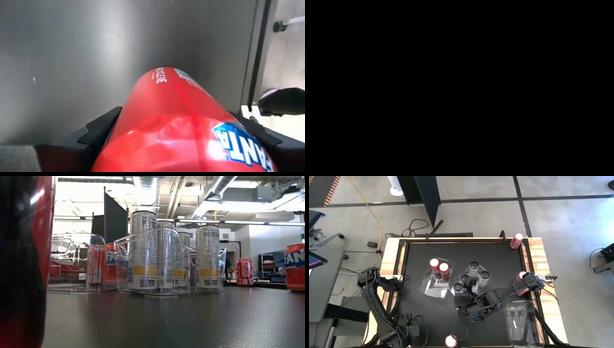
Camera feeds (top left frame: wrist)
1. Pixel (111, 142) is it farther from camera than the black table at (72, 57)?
no
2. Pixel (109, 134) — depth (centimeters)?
Roughly 7.5 cm from the viewpoint.
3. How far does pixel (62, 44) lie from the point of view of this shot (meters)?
0.178 m, roughly.
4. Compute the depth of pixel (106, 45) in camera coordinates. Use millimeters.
Approximately 175 mm.
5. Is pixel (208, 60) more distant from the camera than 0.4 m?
no
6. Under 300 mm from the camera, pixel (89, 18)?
yes
